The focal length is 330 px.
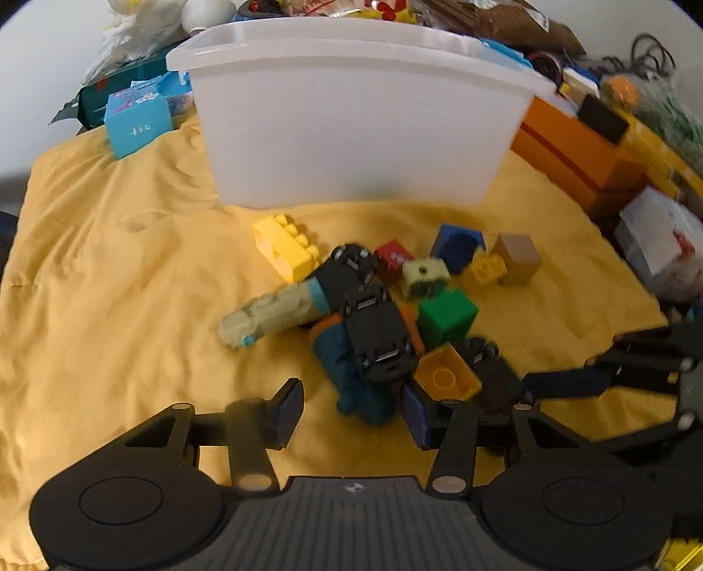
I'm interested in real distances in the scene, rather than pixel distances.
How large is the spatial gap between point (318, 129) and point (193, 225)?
0.115 meters

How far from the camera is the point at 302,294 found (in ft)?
0.572

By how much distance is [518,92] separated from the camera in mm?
176

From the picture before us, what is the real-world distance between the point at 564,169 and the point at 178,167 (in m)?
0.439

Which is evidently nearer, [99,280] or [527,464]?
[527,464]

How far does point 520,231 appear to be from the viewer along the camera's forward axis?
26.3cm

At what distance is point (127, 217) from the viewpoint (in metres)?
0.222

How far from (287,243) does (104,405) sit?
155 millimetres

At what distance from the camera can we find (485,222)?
10.40 inches

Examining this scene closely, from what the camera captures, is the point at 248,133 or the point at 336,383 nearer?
the point at 336,383

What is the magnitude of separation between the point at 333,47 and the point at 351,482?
0.654ft

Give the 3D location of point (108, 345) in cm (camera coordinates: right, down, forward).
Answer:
(-15.4, 2.1, 16.6)

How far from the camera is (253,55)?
0.441ft

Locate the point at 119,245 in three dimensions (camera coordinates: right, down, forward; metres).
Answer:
(-0.178, -0.051, 0.202)

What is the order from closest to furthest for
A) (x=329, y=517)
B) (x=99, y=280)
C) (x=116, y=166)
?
(x=329, y=517)
(x=99, y=280)
(x=116, y=166)

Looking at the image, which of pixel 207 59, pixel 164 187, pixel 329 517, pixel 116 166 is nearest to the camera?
pixel 329 517

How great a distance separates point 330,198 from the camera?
9.84 inches

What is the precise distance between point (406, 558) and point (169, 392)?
162mm

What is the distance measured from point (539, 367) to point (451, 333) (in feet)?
0.254

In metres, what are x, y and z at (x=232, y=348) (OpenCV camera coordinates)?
(-0.068, 0.021, 0.180)

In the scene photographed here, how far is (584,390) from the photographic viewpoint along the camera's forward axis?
14.3cm

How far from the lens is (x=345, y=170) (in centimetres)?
23.0

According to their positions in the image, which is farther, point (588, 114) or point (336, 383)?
point (588, 114)
